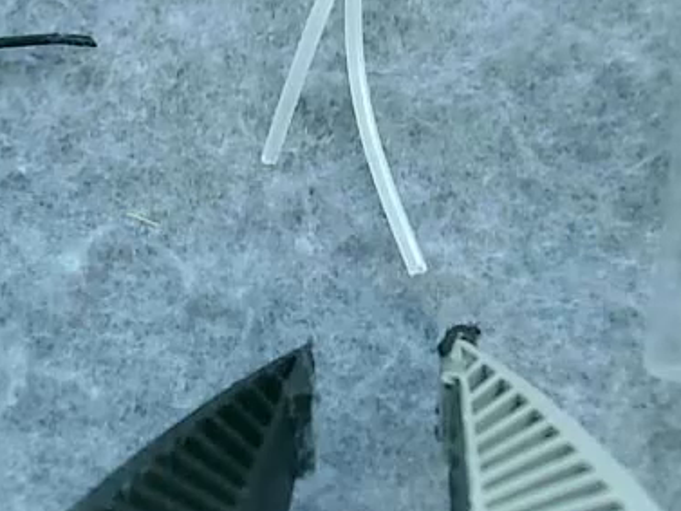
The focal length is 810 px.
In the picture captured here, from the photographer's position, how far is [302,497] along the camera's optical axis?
0.138 m

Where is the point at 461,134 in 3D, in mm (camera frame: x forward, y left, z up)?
(138, -21, 21)

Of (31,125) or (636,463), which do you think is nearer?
(636,463)

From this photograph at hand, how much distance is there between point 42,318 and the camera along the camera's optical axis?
0.148 m

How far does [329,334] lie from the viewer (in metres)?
0.139

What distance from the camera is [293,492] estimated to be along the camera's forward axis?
0.138 m

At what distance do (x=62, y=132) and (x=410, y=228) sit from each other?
0.219 ft

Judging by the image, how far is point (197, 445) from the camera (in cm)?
10.9

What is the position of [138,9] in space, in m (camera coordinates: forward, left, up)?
(0.150, 0.037, 0.045)

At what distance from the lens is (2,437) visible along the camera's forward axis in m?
0.148

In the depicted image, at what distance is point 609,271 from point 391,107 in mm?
45

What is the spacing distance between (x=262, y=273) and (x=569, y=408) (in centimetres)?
5.6

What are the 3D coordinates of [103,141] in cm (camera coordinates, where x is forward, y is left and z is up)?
(14.9, 4.3, 2.1)

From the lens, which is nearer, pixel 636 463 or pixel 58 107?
pixel 636 463

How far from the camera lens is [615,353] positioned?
13.2 cm

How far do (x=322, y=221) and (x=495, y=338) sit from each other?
0.035 meters

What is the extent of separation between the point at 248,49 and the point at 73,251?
0.048 metres

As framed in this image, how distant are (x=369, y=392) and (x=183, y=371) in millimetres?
33

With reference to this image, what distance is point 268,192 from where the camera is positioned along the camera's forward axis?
0.143 meters

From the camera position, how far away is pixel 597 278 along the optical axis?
0.133m
